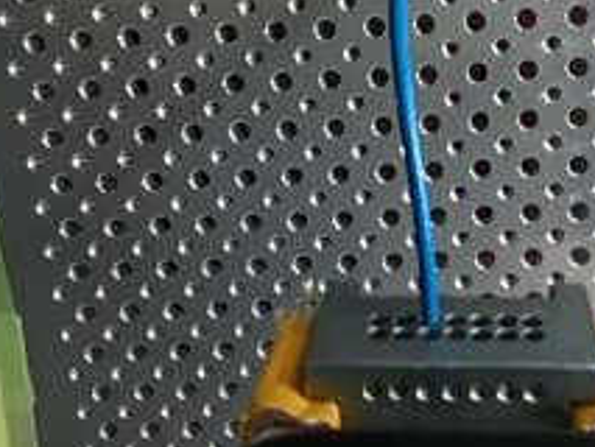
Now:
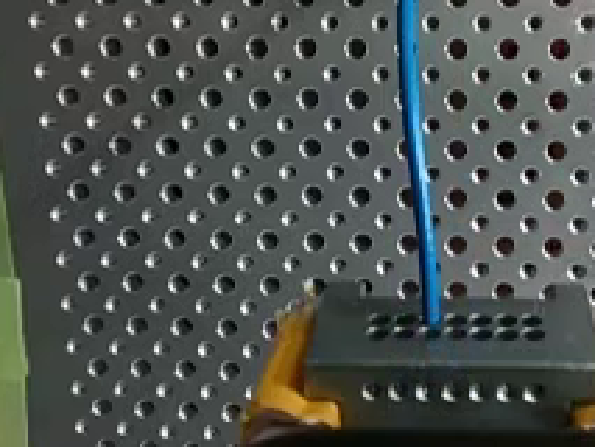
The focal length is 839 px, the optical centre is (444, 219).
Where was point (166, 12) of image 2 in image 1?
[141, 53]
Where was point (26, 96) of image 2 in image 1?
[11, 141]
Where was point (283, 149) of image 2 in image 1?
[266, 178]
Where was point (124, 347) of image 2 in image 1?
[125, 373]
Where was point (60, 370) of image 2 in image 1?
[65, 398]
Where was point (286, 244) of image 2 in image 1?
[274, 268]
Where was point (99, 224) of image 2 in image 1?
[91, 259]
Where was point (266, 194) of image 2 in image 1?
[252, 221]
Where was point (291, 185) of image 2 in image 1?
[276, 212]
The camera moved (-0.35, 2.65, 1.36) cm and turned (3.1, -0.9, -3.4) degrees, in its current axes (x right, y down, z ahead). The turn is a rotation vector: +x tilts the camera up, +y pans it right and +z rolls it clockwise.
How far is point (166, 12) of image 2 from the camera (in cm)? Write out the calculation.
Match in image 1: (141, 53)
Lens distortion: small
With the camera's turn undone = (141, 53) rotated by (-3.1, 0.9, 3.4) degrees = (168, 84)
Shift in y = 84 - 12 = 72 px
Pixels from centre = 84 - 219 = -135 px
Depth = (focal length · move down - pixels from centre · move ahead) / shift = (839 · 2.65 - (-135) · 1.36) / 72 = (2223.35 - (-183.6)) / 72 = 2406.95 / 72 = 33.4 cm
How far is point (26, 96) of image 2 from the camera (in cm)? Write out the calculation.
Match in image 1: (11, 141)
Lens distortion: small
With the camera's turn undone = (11, 141) rotated by (-3.1, 0.9, 3.4) degrees = (33, 162)
Shift in y = 162 - 96 = 66 px
Pixels from centre = 162 - 219 = -57 px
Depth = (focal length · move down - pixels from centre · move ahead) / shift = (839 · 2.65 - (-57) · 1.36) / 66 = (2223.35 - (-77.52)) / 66 = 2300.87 / 66 = 34.9 cm
